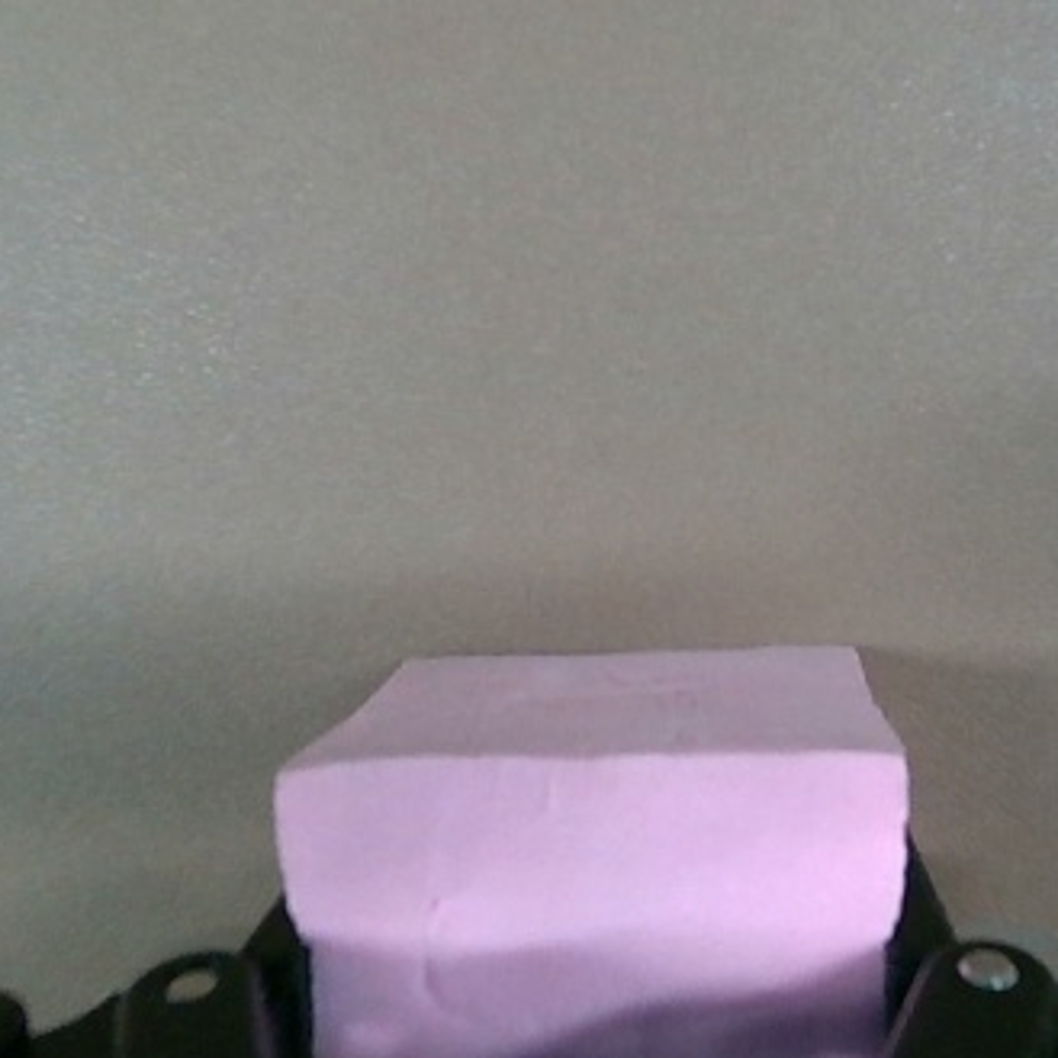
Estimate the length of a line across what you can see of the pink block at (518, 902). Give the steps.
Physical size ≈ 5.9 cm
Endpoints: (291, 902), (898, 902)
Apparent size = 898 - 291 = 607 px
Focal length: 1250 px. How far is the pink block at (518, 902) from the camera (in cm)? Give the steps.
Distance from the camera = focal length * physical size / apparent size = 1250 * 5.9 / 607 = 12.1 cm
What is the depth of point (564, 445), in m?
0.179
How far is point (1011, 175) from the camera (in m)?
0.177
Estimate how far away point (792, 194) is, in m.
0.178
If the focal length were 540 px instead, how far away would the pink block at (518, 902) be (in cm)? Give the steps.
Distance from the camera = focal length * physical size / apparent size = 540 * 5.9 / 607 = 5.2 cm
